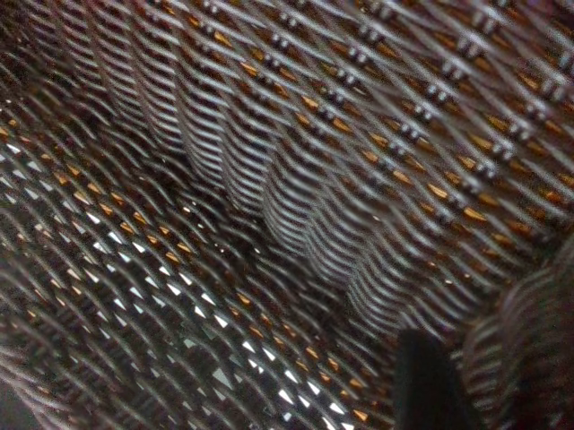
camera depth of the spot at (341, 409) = 16.5 cm.
